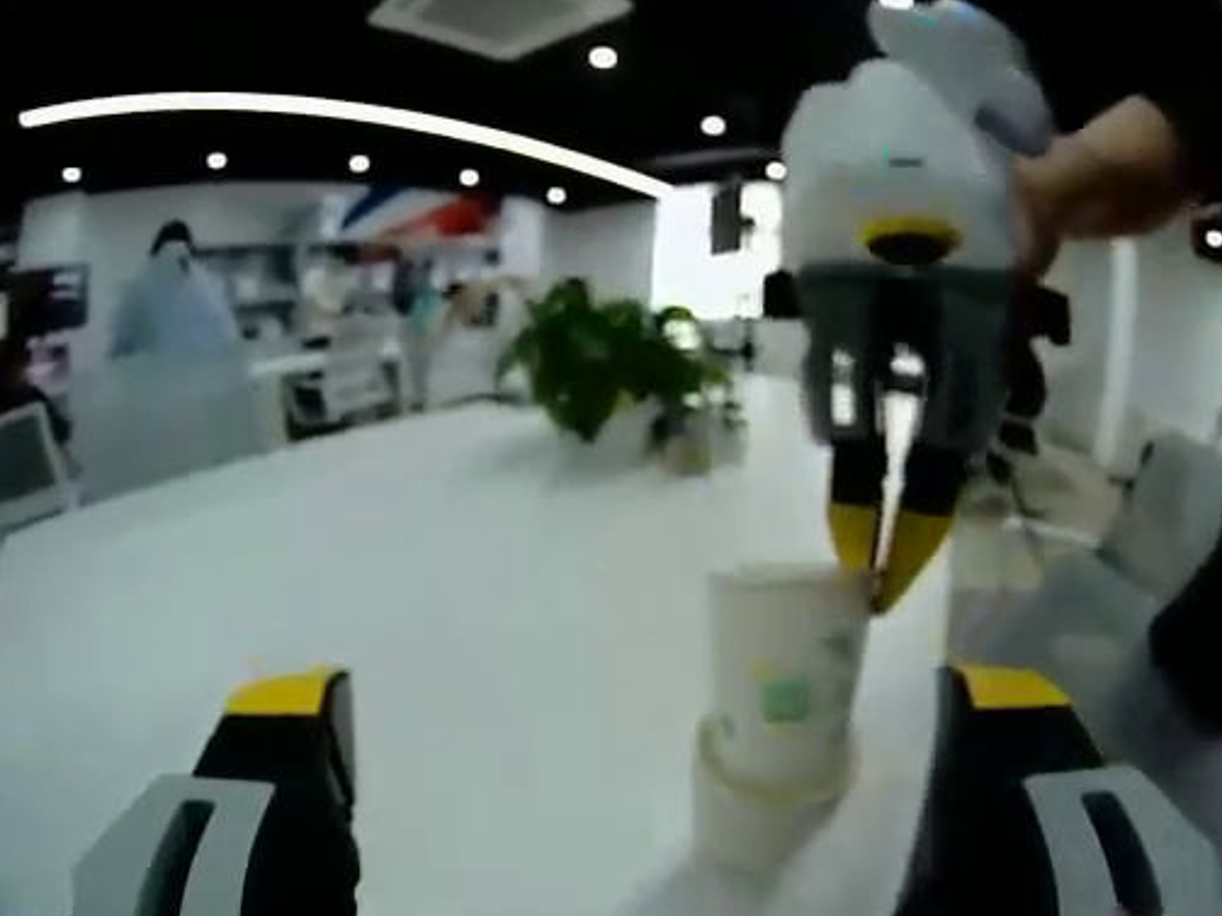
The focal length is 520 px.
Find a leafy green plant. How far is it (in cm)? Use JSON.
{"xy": [591, 355], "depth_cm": 75.1}
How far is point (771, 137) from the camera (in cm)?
422.7
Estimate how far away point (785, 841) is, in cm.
16.9
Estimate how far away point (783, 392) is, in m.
1.70
